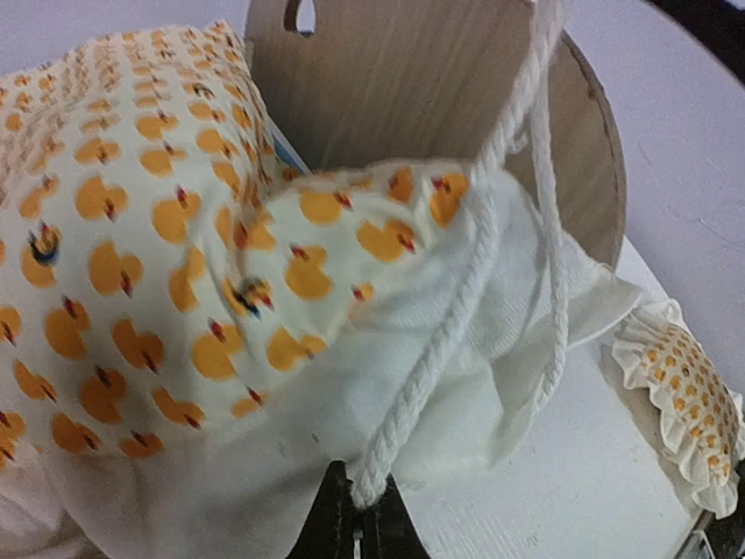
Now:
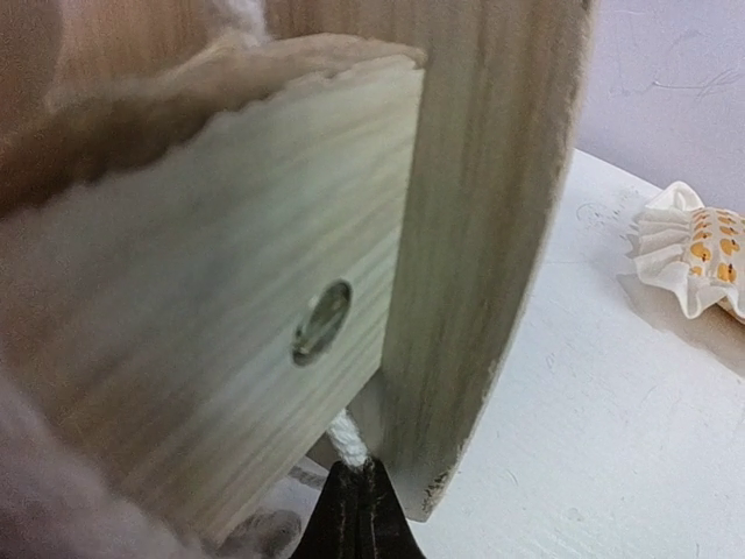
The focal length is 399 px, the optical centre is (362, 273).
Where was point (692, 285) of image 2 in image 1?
[636, 372]
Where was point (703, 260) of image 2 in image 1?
[651, 361]
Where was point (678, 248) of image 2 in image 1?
[641, 347]
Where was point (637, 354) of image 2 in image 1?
[590, 392]
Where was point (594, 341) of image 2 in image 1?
[572, 375]
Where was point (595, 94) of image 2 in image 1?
[656, 203]
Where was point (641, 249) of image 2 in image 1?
[623, 336]
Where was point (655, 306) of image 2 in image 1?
[613, 372]
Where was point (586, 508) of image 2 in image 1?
[538, 449]
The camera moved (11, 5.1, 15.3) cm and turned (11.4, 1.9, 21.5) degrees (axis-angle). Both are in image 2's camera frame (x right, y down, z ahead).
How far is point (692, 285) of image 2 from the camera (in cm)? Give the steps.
Same point in image 1: (636, 372)
Lens distortion: too large to triangulate
Depth by eye ≈ 17.8 cm
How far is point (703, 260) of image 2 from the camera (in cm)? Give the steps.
Same point in image 1: (651, 361)
Lens distortion: too large to triangulate
Depth by eye ≈ 18.5 cm
